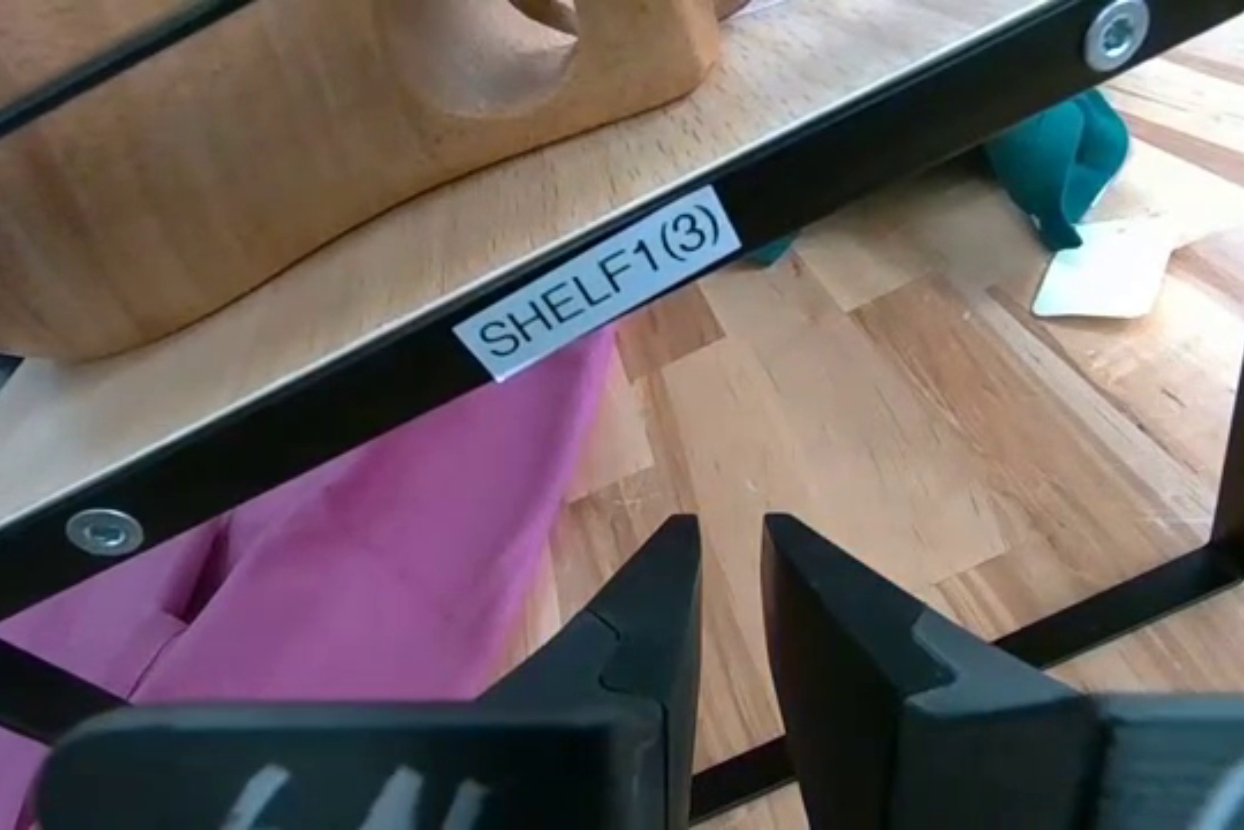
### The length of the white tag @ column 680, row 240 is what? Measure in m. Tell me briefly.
0.032 m.

